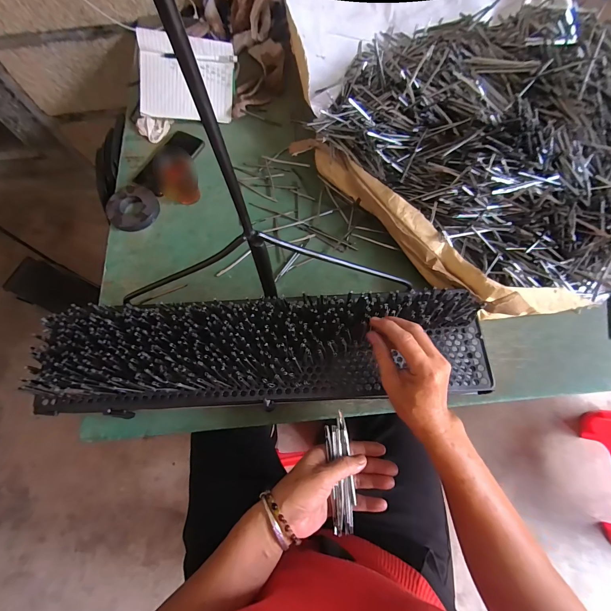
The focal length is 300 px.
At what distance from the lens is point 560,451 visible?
3.220 ft

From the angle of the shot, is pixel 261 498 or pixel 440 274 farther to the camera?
pixel 440 274

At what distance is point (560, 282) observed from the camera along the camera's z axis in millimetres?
507

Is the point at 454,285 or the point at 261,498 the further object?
the point at 454,285

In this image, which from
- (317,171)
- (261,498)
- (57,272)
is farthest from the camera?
(57,272)

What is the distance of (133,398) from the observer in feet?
1.275

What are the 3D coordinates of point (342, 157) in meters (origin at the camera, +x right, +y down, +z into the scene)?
(0.066, -0.268, 0.549)

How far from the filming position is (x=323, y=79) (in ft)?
2.239

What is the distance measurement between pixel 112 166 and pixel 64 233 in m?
0.944

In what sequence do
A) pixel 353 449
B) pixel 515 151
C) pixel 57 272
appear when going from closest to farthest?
pixel 353 449 → pixel 515 151 → pixel 57 272

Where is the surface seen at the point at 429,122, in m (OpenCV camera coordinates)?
(0.211, -0.311, 0.519)

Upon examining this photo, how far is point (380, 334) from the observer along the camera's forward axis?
347mm

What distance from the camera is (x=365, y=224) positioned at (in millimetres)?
575

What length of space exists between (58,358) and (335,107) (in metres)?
0.635

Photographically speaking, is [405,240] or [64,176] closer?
[405,240]

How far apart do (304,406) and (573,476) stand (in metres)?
1.065

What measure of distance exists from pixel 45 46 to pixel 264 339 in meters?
1.195

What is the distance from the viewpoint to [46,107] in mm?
1015

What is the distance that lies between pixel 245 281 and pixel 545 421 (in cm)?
112.1

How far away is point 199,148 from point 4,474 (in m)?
1.283

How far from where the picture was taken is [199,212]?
23.46 inches

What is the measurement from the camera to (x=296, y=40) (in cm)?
58.6

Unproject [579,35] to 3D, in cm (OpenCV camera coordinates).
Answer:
(47.3, -46.7, 53.6)
